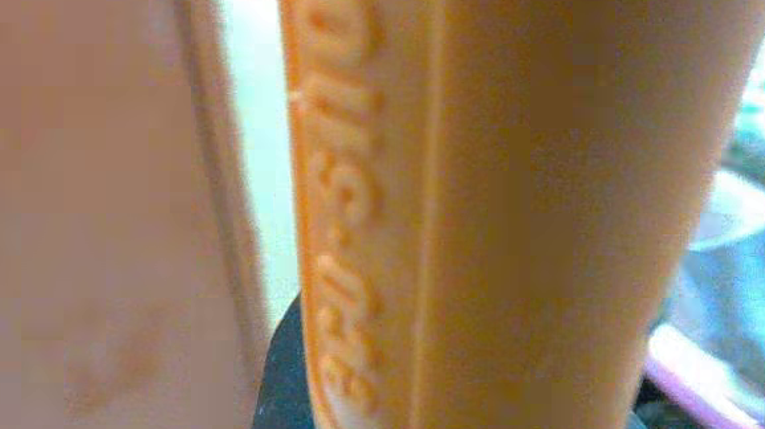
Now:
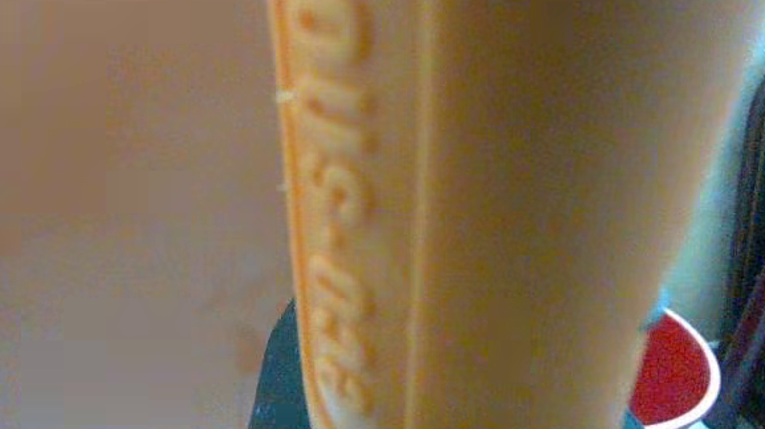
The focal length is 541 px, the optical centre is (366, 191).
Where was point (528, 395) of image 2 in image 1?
moved
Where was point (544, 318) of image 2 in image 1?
moved
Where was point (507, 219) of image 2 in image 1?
moved
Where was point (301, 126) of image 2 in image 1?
moved
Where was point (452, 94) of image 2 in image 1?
moved
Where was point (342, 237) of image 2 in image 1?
moved
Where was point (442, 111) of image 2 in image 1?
moved
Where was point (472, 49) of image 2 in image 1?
moved
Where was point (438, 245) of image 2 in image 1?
moved
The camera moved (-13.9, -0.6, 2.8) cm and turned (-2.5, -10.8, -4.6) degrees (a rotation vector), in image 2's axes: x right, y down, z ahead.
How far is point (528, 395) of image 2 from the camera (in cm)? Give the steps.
In image 1: it moved, so can't triangulate
Depth ≈ 6.0 cm
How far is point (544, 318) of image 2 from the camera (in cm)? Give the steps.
In image 1: it moved, so can't triangulate
Depth ≈ 5.5 cm
